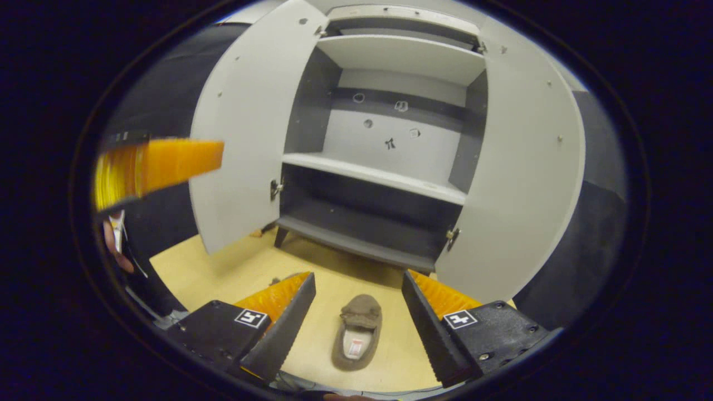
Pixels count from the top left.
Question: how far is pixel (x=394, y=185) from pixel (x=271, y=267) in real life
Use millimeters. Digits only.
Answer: 404

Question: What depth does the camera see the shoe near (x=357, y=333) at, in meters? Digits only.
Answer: 0.273

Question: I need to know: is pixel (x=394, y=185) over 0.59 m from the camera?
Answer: No.

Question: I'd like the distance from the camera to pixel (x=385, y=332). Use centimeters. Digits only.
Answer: 28.7

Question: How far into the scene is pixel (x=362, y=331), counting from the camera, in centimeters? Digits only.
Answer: 28.0

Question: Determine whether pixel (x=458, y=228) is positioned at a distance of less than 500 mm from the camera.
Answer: Yes.

